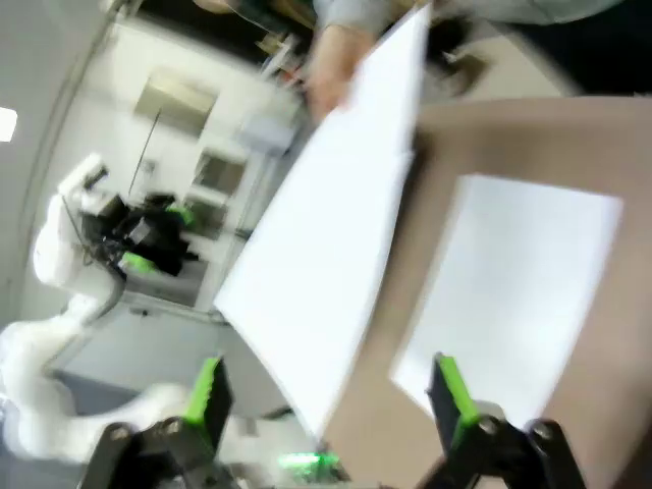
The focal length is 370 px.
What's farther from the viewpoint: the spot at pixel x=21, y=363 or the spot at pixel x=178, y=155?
the spot at pixel x=178, y=155
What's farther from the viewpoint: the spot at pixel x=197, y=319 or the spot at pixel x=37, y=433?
the spot at pixel x=197, y=319
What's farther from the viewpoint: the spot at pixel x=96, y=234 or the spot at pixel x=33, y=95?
the spot at pixel x=33, y=95
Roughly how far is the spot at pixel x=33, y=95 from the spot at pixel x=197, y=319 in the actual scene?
318.7 cm
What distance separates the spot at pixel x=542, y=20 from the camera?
37.9 cm
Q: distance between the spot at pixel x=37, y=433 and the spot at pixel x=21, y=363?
15.5 cm
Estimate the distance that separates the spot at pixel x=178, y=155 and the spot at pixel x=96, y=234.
370.6 cm
